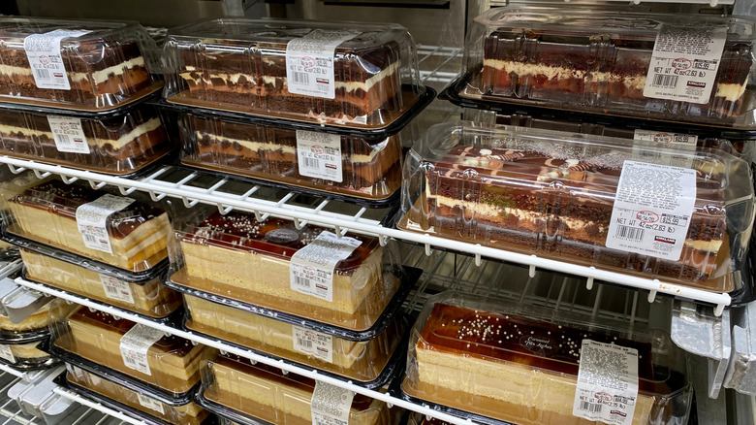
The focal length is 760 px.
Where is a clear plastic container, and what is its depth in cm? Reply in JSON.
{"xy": [583, 201], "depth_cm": 69.2}
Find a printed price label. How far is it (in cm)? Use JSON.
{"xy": [652, 210], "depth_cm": 65.2}
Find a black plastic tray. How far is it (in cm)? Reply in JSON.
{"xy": [318, 325], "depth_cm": 85.2}
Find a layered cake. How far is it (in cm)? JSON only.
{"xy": [561, 205], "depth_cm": 70.3}
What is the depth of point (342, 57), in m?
0.756
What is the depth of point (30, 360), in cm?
115.9
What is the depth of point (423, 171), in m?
0.759
